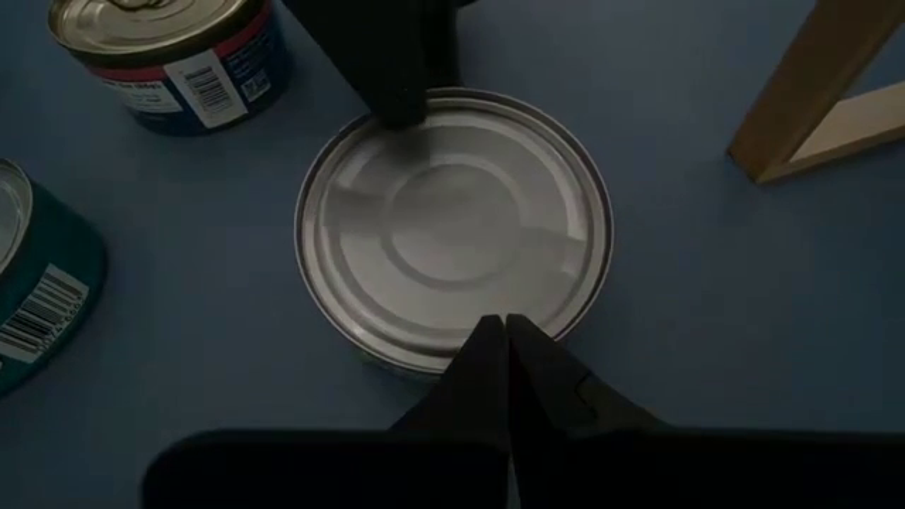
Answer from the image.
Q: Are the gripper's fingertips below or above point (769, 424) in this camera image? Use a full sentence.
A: The gripper's fingertips appear above point (769, 424) in the camera image.
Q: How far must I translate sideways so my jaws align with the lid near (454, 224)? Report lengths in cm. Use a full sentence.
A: The side offset from the fingertips to the lid near (454, 224) works out to 1.1 cm left.
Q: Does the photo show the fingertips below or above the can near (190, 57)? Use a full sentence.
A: In the photo, the fingertips are below the can near (190, 57).
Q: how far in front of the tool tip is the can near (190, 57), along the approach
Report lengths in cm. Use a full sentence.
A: The remaining forward travel before the fingers are even with the can near (190, 57) is 10.0 cm.
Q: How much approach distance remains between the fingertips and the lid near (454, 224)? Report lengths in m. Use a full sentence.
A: Moving straight along its axis, the tool tip reaches the level of the lid near (454, 224) after 0.033 m.
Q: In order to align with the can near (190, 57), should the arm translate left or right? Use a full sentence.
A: The side of the gripper that the can near (190, 57) is on is the left.
